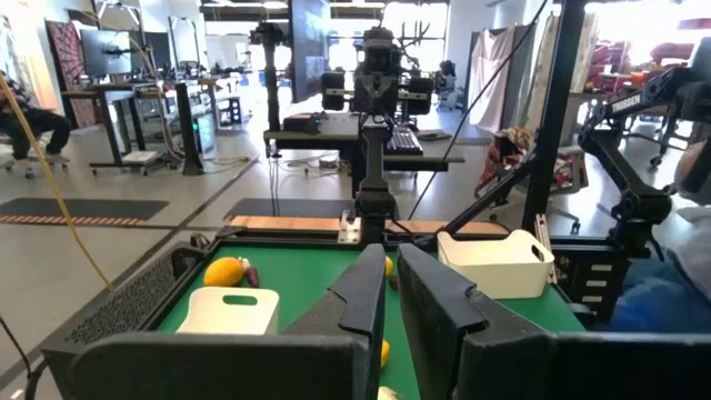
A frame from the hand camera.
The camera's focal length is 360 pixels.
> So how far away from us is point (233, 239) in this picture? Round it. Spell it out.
Eighty-four centimetres.
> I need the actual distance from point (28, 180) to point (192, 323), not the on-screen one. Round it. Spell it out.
Four hundred thirty-eight centimetres.
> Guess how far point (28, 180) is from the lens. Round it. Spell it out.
Three hundred sixty-one centimetres.
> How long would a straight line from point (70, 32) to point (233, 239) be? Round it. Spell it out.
Four hundred seventy-eight centimetres.
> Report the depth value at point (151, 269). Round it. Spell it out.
One hundred twenty-four centimetres.
